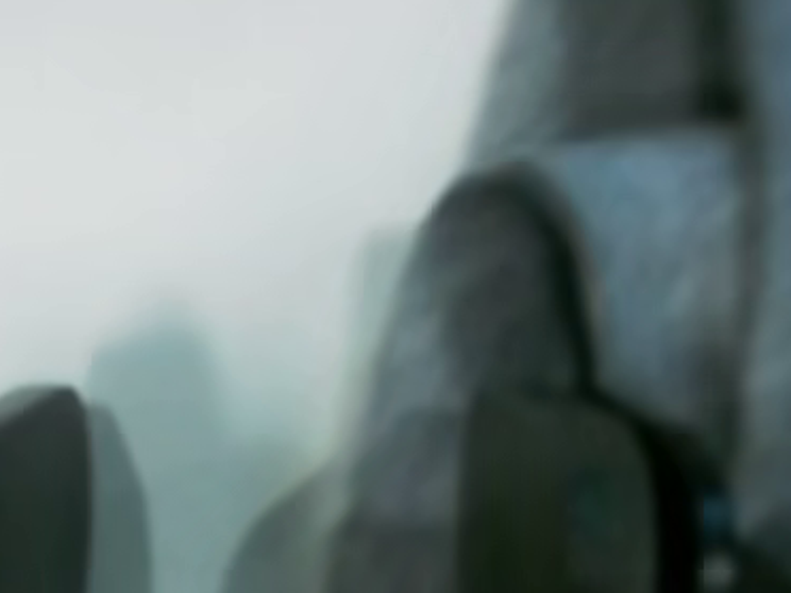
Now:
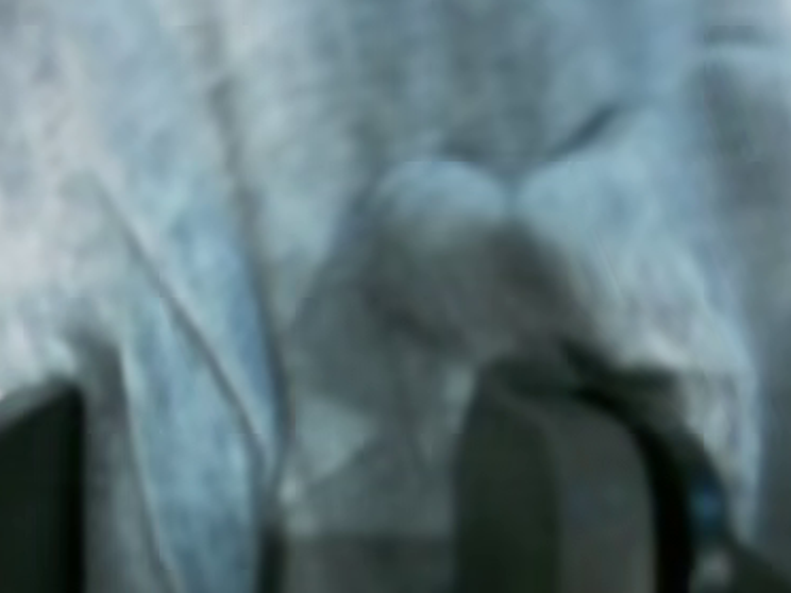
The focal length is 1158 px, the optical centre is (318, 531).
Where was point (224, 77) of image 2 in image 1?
hidden
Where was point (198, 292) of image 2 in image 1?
out of view
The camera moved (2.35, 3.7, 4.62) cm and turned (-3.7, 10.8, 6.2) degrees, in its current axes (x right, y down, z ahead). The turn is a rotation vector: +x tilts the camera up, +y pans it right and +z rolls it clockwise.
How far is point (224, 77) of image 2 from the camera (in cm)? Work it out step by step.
Match in image 1: hidden, so can't triangulate
Depth by eye ≈ 11.2 cm
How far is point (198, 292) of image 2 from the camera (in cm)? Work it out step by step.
Match in image 1: out of view, so can't triangulate
Depth by eye ≈ 11.0 cm
